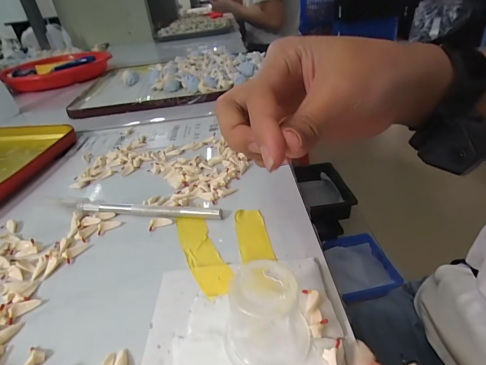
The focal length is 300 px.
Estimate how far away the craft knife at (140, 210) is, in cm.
23.3
